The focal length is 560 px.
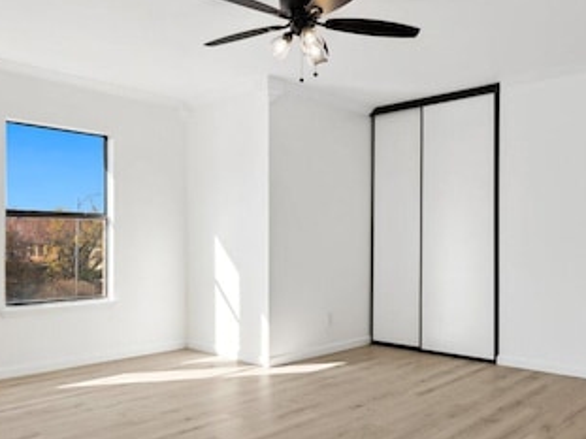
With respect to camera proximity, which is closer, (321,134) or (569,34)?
(569,34)

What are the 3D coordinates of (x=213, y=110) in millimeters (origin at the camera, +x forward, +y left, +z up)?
(5837, 814, 1118)

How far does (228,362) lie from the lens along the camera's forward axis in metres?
5.33

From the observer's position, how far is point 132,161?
5653 millimetres

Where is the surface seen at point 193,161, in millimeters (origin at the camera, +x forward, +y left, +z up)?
(6020, 1064, 615)

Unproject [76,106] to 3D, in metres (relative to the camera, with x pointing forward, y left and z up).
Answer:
(5.27, 2.00, 1.04)

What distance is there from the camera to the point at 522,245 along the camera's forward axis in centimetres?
500

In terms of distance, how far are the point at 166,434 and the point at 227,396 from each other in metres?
0.86

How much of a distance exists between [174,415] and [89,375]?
1.45 m

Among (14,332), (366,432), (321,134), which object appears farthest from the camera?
(321,134)

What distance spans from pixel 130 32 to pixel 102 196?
1.94m

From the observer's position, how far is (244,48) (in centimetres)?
438

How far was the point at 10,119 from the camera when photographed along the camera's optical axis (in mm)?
4862

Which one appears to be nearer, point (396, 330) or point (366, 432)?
point (366, 432)

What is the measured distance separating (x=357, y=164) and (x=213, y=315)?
2234 millimetres

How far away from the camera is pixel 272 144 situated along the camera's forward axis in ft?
17.3

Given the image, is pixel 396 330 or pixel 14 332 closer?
pixel 14 332

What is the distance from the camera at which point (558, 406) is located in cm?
386

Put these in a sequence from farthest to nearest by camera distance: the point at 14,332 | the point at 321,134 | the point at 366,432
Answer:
the point at 321,134
the point at 14,332
the point at 366,432

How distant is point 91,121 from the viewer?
536 cm

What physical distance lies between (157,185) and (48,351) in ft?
6.27

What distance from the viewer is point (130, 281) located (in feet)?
18.4

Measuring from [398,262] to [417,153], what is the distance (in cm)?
118
